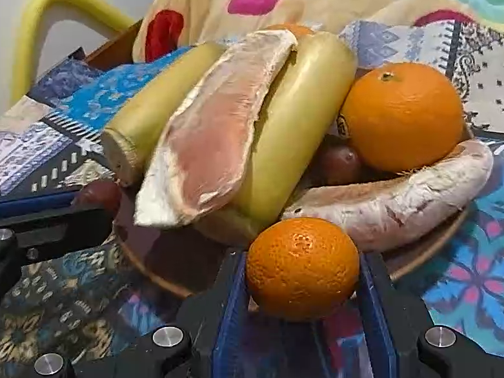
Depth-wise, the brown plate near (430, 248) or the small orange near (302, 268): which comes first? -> Looks like the small orange.
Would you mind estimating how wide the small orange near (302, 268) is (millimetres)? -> Close to 32 millimetres.
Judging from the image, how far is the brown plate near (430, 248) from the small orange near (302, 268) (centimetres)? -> 6.4 centimetres or so.
